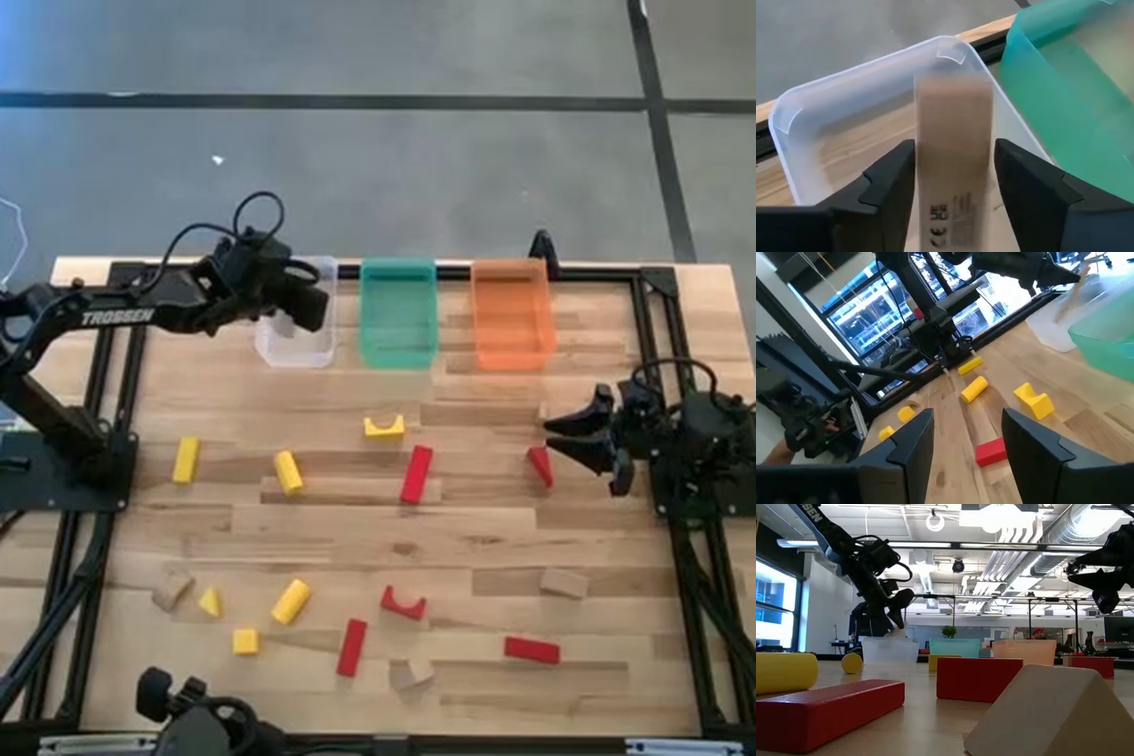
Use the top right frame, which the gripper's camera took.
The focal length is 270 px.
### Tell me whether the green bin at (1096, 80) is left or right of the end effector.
right

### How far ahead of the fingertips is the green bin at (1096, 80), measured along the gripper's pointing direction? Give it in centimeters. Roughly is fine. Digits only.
15

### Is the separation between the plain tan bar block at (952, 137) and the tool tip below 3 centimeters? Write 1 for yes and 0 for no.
1

